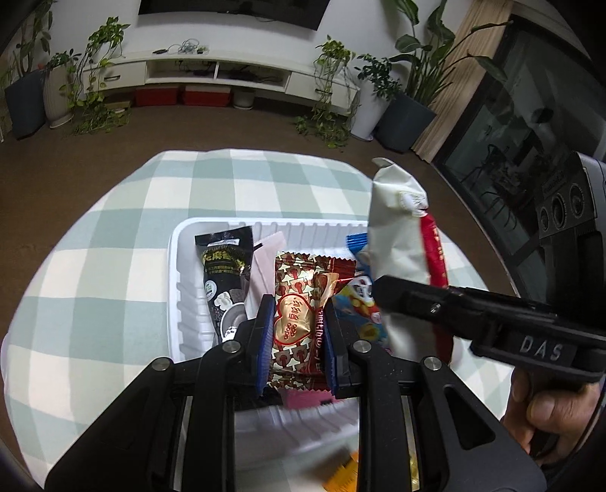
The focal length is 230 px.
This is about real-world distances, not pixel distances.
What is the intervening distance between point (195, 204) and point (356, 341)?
251 millimetres

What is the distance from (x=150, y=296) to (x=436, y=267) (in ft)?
0.74

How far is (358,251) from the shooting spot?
237 mm

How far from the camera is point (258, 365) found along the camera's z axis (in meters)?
0.07

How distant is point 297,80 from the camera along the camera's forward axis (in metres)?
1.51

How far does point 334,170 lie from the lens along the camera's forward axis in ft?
1.40

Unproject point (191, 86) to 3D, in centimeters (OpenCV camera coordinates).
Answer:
(-83.3, -125.2, 142.2)

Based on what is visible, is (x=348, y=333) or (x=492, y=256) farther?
(x=492, y=256)

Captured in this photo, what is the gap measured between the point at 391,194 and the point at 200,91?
1.98 meters

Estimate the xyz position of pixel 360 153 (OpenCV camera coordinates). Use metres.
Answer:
(0.551, -0.768, 1.845)

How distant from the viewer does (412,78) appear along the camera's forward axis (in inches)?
65.93

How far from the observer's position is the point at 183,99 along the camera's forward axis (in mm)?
1502

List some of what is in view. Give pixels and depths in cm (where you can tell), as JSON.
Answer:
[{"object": "red-and-gold heart-print candy packet", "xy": [303, 303], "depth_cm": 11.6}, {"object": "green-and-white checked cloth", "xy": [114, 235], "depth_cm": 20.0}, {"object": "white tray", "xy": [178, 280], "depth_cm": 17.2}, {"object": "orange wrapper", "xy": [341, 477]}, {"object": "black packet", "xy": [224, 276], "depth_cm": 17.9}, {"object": "low white cabinet", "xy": [212, 76], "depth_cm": 140.9}]

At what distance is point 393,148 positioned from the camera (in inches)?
84.38

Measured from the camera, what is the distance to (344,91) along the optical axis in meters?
1.64

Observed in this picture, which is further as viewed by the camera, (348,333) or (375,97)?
(375,97)

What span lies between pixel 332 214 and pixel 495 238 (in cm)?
260.6

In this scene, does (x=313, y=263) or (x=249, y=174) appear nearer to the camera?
(x=313, y=263)
